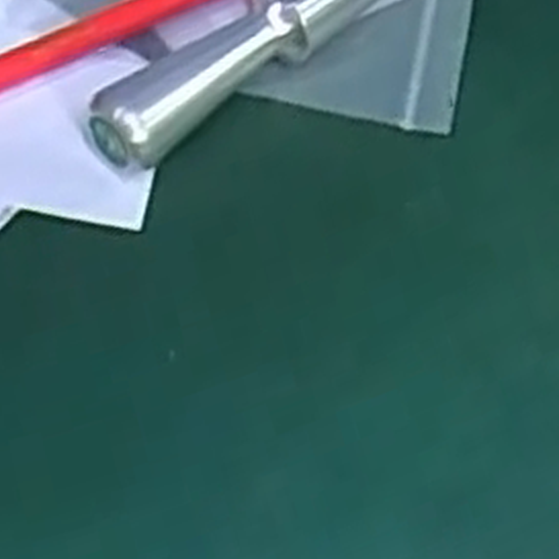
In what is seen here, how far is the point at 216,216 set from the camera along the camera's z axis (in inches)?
13.09

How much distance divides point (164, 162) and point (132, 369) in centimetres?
5.7

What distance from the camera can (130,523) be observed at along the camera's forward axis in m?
0.284

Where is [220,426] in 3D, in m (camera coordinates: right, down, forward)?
(-0.014, 0.035, 0.302)

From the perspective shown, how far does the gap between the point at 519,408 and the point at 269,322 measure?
0.064m

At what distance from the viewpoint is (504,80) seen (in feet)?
1.172

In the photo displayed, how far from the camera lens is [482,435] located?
30.6cm

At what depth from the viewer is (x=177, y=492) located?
29.1 cm

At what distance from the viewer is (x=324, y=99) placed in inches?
14.25

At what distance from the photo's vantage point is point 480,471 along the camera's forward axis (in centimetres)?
29.9

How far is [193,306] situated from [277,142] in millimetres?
56

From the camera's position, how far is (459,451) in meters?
0.302

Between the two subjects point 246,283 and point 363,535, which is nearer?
point 363,535

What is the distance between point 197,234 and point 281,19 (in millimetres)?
64

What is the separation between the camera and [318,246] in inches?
13.06

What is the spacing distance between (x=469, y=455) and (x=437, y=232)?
6.4cm

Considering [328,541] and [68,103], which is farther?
[68,103]

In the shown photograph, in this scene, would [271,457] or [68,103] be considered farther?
[68,103]

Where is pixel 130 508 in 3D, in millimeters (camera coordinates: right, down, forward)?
(-33, 51, 286)

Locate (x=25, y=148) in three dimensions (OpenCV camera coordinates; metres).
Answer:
(-0.065, -0.034, 0.333)
